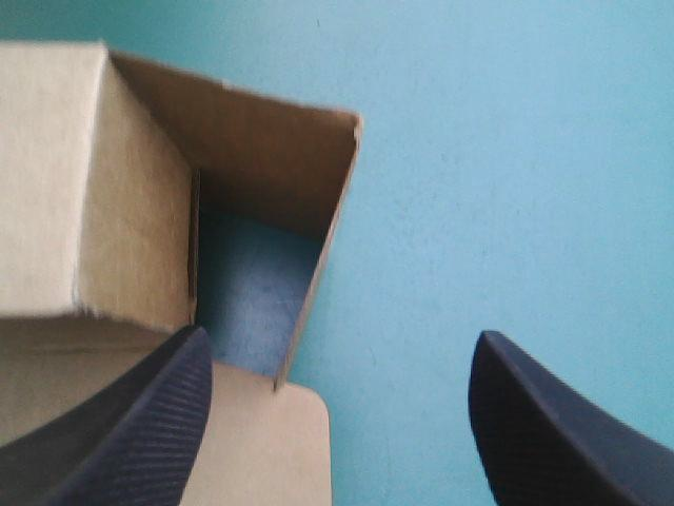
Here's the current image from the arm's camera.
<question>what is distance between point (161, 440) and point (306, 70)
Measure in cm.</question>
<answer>Straight line: 36.6 centimeters.</answer>
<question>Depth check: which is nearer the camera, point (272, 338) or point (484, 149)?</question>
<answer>Pretty sure it's point (272, 338).</answer>
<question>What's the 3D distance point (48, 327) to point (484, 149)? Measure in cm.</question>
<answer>About 33.8 centimeters, straight-line.</answer>
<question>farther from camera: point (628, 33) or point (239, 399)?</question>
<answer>Point (628, 33).</answer>
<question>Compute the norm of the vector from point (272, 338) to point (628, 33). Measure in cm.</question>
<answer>Straight line: 40.6 centimeters.</answer>
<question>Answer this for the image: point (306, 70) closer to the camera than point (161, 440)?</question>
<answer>nope</answer>
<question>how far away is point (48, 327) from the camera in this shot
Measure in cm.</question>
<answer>34.2 centimeters from the camera.</answer>
